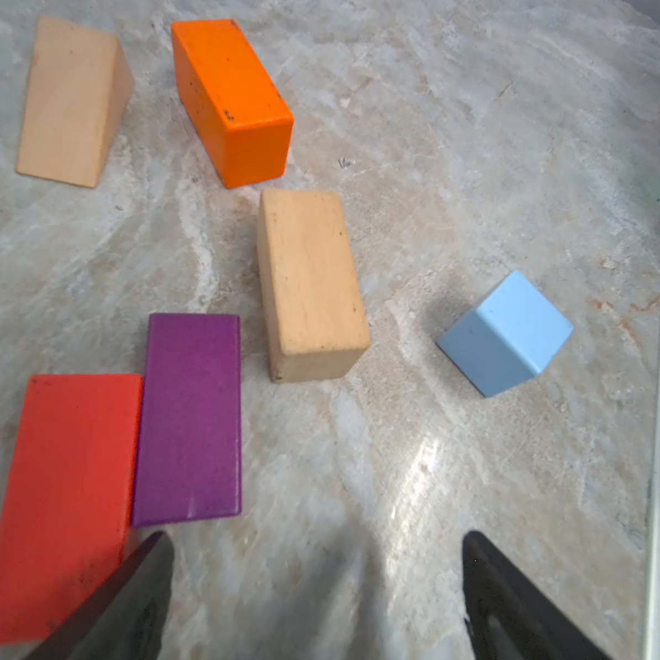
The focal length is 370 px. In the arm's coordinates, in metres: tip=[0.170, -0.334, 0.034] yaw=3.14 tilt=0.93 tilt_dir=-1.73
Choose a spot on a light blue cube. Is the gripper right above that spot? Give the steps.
Light blue cube: pixel (504, 340)
Where the gripper would land: (304, 540)
Error right in the picture: about 0.067 m
Error up in the picture: about 0.058 m
Picture right, in the arm's axes = (cos(yaw), sin(yaw)) = (cos(3.14), sin(3.14)) = (-1.000, 0.002)
Picture up, in the arm's axes = (-sin(yaw), cos(yaw)) = (-0.002, -1.000)
Move = error right * picture right + error up * picture up = 0.067 * (-1.000, 0.002) + 0.058 * (-0.002, -1.000) = (-0.067, -0.058) m
Goal = tip + move = (0.170, -0.334) + (-0.067, -0.058) = (0.103, -0.392) m
Length of the move = sqrt((-0.067)^2 + (-0.058)^2) = 0.089 m
Lined up (within 0.02 m)? 0.089 >= 0.02, so no
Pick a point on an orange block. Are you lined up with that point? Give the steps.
Orange block: pixel (240, 115)
Where the gripper would land: (304, 540)
Error right in the picture: about -0.031 m
Error up in the picture: about 0.135 m
Picture right, in the arm's axes = (cos(yaw), sin(yaw)) = (cos(3.14), sin(3.14)) = (-1.000, 0.002)
Picture up, in the arm's axes = (-sin(yaw), cos(yaw)) = (-0.002, -1.000)
Move = error right * picture right + error up * picture up = -0.031 * (-1.000, 0.002) + 0.135 * (-0.002, -1.000) = (0.031, -0.135) m
Goal = tip + move = (0.170, -0.334) + (0.031, -0.135) = (0.201, -0.469) m
Length of the move = sqrt(0.031^2 + (-0.135)^2) = 0.139 m
Lined up (within 0.02 m)? 0.139 >= 0.02, so no
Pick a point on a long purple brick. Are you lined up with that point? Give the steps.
Long purple brick: pixel (189, 452)
Where the gripper would land: (304, 540)
Error right in the picture: about -0.036 m
Error up in the picture: about 0.022 m
Picture right, in the arm's axes = (cos(yaw), sin(yaw)) = (cos(3.14), sin(3.14)) = (-1.000, 0.002)
Picture up, in the arm's axes = (-sin(yaw), cos(yaw)) = (-0.002, -1.000)
Move = error right * picture right + error up * picture up = -0.036 * (-1.000, 0.002) + 0.022 * (-0.002, -1.000) = (0.036, -0.022) m
Goal = tip + move = (0.170, -0.334) + (0.036, -0.022) = (0.206, -0.356) m
Length of the move = sqrt(0.036^2 + (-0.022)^2) = 0.042 m
Lined up (within 0.02 m)? 0.042 >= 0.02, so no
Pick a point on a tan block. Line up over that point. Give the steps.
Tan block: pixel (79, 88)
Where the gripper would land: (304, 540)
Error right in the picture: about -0.094 m
Error up in the picture: about 0.149 m
Picture right, in the arm's axes = (cos(yaw), sin(yaw)) = (cos(3.14), sin(3.14)) = (-1.000, 0.002)
Picture up, in the arm's axes = (-sin(yaw), cos(yaw)) = (-0.002, -1.000)
Move = error right * picture right + error up * picture up = -0.094 * (-1.000, 0.002) + 0.149 * (-0.002, -1.000) = (0.094, -0.149) m
Goal = tip + move = (0.170, -0.334) + (0.094, -0.149) = (0.264, -0.483) m
Length of the move = sqrt(0.094^2 + (-0.149)^2) = 0.176 m
Lined up already (within 0.02 m)? 0.176 >= 0.02, so no
